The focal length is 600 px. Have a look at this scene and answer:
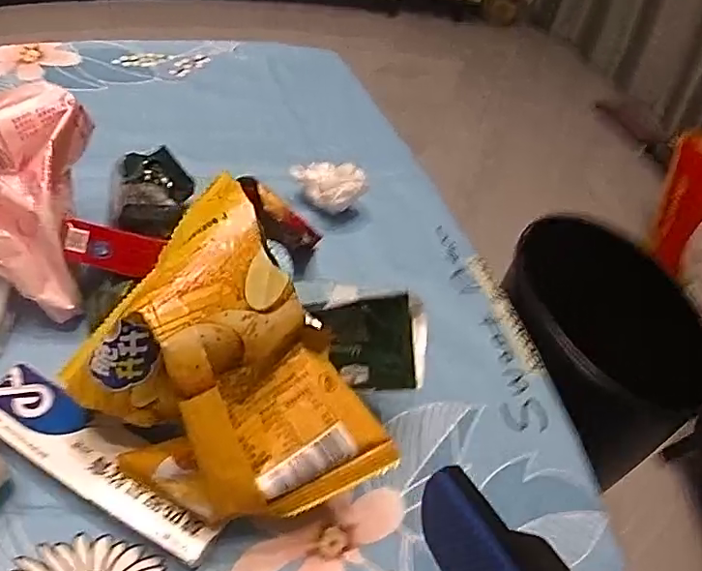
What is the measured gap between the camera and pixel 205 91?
53.1cm

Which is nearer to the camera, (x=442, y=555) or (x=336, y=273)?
(x=442, y=555)

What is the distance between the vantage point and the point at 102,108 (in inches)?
18.69

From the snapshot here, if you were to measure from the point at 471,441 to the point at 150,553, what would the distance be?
0.191 m

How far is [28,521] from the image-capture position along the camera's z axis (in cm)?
23.0

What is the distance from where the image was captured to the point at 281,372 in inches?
9.39

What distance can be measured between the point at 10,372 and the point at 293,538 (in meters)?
0.165

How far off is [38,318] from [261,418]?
16.7 cm

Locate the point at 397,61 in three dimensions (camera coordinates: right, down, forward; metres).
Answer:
(0.176, -0.689, 1.777)

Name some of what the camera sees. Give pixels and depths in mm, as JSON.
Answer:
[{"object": "yellow chip bag", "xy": [229, 361], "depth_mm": 211}]

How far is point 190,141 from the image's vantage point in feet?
1.534

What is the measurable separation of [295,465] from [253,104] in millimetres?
394

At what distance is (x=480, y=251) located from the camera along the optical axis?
3.889 ft

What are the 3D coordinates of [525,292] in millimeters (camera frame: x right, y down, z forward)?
(132, 4, 433)

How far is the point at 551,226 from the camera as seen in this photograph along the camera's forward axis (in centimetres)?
53.1

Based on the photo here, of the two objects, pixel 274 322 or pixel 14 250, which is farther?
pixel 14 250

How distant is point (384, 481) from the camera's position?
305mm

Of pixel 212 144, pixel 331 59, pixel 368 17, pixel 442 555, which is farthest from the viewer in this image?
pixel 368 17
